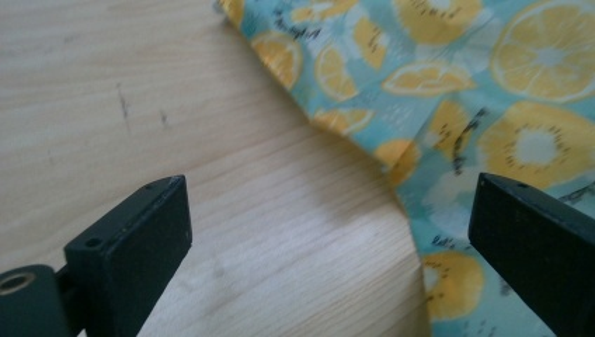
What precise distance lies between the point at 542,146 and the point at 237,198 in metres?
0.148

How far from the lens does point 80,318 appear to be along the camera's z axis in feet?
0.189

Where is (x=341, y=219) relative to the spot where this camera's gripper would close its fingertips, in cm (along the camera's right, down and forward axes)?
(1.5, 2.1, 5.8)

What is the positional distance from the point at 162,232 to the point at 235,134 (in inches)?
4.70

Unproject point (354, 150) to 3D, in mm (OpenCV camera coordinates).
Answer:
(36, -11, 195)

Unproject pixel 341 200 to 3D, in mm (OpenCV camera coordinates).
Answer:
(26, 18, 177)

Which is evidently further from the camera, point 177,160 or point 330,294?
point 177,160

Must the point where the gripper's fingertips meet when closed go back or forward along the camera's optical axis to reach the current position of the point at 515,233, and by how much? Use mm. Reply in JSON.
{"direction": "back", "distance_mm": 36}

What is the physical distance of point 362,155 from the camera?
0.194 meters

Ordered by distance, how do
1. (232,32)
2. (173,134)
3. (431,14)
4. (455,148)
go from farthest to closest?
1. (232,32)
2. (173,134)
3. (431,14)
4. (455,148)

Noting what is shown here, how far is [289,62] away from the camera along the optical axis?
0.577 feet

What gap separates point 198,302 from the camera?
14.3cm

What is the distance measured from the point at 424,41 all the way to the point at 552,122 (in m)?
0.074

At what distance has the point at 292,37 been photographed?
176mm

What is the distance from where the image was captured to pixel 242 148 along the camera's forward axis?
0.187 m

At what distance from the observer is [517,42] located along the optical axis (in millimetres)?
153

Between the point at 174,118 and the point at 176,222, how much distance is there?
0.406ft

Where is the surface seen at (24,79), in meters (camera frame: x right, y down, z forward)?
(-0.175, -0.057, 0.194)

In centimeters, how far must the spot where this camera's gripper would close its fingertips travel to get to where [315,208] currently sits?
6.1

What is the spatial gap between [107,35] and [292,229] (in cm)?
19.7

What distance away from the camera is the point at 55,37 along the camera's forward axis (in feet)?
0.705

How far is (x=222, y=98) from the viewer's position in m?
0.204

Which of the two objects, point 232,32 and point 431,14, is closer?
point 431,14

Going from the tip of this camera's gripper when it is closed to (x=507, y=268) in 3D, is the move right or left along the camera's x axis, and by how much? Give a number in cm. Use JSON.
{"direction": "right", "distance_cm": 4.7}

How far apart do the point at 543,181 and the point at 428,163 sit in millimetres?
48

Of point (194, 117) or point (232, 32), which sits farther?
point (232, 32)

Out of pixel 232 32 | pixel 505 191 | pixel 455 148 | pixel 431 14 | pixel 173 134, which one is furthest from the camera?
pixel 232 32
